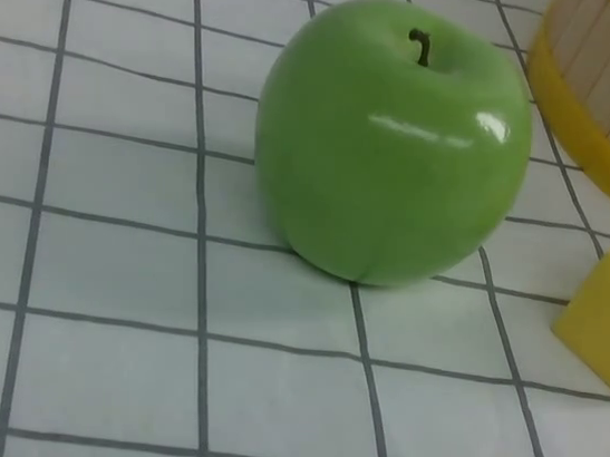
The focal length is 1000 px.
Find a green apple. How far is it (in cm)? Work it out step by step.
Location: (394, 106)
Opposite edges: (324, 270), (449, 21)
Apparent size = √((449 - 324)² + (270 - 21)²) = 279 px
Real size ≈ 7.8 cm
Distance = focal length × real size / apparent size = 1000 × 7.8 / 279 = 28.0 cm
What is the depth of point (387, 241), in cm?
28.2
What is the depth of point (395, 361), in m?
0.288
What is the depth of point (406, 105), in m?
0.263
